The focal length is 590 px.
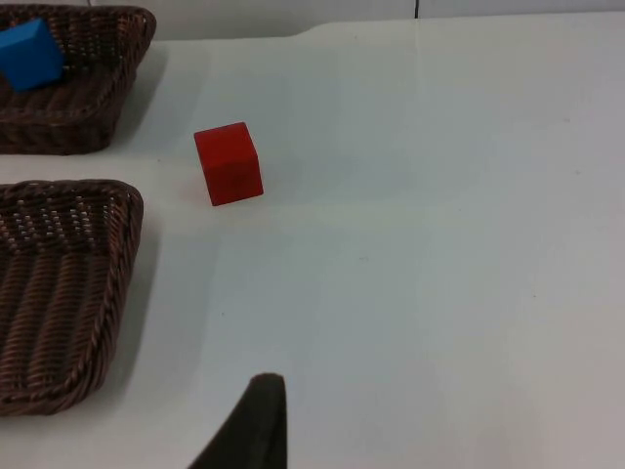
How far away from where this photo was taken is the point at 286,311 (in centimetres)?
46.7

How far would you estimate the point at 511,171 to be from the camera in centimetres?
55.3

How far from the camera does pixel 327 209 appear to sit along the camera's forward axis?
1.758ft

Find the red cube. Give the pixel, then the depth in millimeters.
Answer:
(229, 163), 514 millimeters

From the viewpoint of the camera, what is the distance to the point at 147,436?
0.409 meters

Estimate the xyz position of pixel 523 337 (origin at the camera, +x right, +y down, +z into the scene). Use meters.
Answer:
(0.156, 0.063, 0.440)

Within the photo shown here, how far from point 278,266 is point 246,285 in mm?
32

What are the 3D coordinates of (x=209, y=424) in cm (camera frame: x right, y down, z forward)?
(-7.0, 11.9, 41.1)

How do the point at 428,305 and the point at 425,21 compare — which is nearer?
the point at 428,305

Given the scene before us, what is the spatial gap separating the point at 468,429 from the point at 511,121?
0.333 meters

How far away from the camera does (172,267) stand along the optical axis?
1.651 feet

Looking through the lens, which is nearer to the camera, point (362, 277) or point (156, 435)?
point (156, 435)

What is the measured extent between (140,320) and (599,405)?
13.30 inches

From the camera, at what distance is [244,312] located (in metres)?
0.469

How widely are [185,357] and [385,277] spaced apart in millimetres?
169

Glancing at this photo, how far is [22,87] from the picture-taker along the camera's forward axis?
2.105ft

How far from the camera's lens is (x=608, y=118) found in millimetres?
592

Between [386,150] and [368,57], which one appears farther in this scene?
[368,57]
